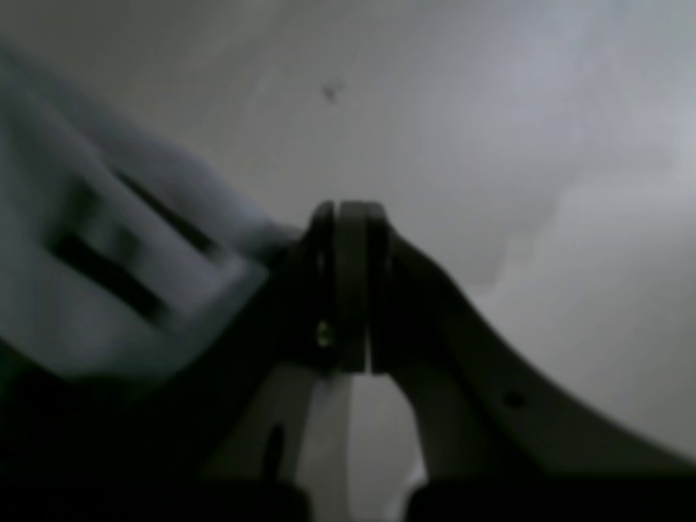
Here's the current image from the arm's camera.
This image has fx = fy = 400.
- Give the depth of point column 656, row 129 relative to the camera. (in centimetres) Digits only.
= 12.4
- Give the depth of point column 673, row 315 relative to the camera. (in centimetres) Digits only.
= 13.0
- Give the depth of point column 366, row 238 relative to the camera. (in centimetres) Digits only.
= 9.2
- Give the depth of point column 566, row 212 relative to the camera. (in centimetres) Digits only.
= 12.6
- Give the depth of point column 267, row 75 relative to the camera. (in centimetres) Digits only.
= 11.9
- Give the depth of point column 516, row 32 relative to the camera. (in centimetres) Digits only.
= 11.9
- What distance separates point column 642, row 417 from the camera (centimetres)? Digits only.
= 13.4
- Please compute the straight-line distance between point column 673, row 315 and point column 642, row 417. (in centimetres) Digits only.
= 3.7
